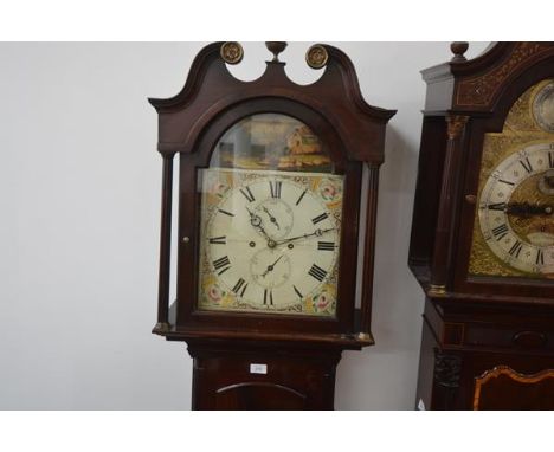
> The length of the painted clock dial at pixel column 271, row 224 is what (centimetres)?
about 47 centimeters
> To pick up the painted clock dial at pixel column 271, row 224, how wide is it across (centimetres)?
about 33 centimeters
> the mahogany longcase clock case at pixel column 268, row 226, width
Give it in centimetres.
about 51 centimeters
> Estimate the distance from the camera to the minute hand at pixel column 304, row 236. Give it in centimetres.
about 207 centimeters
